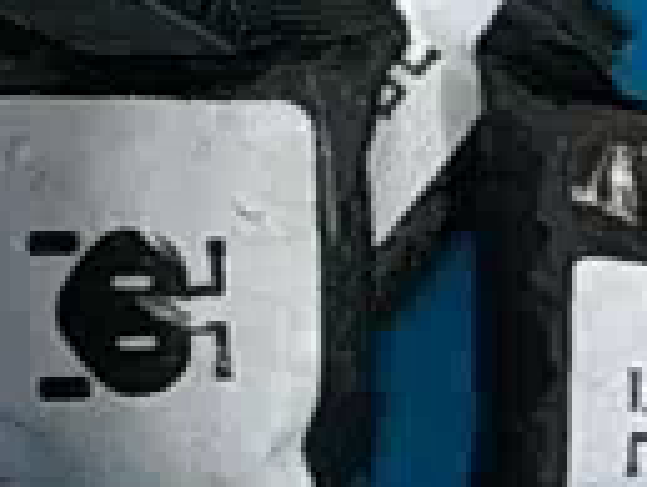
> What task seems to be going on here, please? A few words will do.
Possibly picking or sorting packaged items
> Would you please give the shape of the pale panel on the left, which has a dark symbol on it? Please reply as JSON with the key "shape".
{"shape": "rounded rectangle"}
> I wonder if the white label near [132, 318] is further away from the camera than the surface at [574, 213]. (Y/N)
N
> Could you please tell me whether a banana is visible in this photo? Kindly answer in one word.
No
